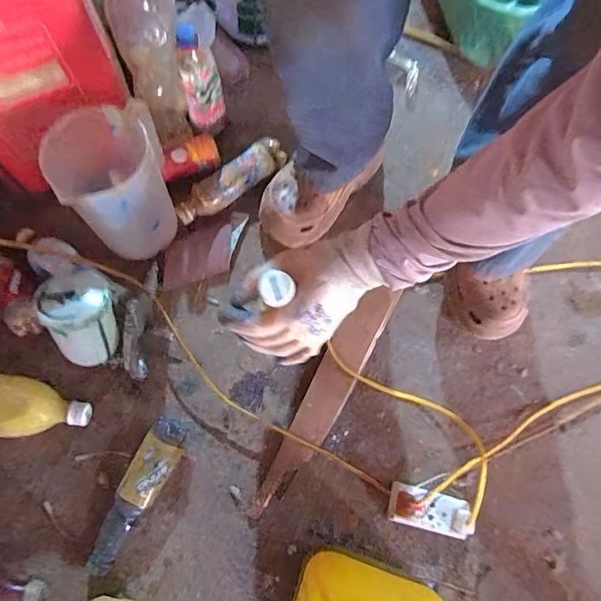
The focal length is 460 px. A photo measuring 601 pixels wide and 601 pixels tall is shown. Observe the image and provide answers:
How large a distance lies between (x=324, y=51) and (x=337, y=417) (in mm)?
479

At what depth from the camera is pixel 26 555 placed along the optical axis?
0.580 meters

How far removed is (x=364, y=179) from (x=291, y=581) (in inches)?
24.48

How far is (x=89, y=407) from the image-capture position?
0.636 metres

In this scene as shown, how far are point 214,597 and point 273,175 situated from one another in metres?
0.628

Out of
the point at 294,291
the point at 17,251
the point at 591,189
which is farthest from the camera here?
the point at 17,251

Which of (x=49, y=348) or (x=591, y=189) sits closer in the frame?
(x=591, y=189)

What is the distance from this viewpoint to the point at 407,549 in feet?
2.088

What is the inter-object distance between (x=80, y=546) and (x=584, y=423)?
29.11 inches

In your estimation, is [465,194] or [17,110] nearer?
[465,194]

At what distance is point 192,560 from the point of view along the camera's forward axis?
24.84 inches

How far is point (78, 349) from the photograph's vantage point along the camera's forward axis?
0.580 metres

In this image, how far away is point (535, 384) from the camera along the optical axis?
2.317 ft

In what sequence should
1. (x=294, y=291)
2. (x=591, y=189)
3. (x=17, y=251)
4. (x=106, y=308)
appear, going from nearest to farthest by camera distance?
(x=591, y=189) → (x=294, y=291) → (x=106, y=308) → (x=17, y=251)

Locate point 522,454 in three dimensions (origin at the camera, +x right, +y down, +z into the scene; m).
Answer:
(0.330, 0.229, 0.681)

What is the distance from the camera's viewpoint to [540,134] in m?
0.287

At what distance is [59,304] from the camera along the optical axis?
551mm

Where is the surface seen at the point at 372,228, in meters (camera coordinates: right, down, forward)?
(0.061, -0.060, 0.383)

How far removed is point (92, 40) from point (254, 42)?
34.7cm

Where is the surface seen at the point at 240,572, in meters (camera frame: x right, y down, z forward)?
(-0.083, 0.374, 0.629)

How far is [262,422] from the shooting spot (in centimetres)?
68.1

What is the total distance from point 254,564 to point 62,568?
0.808 ft

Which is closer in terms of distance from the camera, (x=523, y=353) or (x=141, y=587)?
(x=141, y=587)
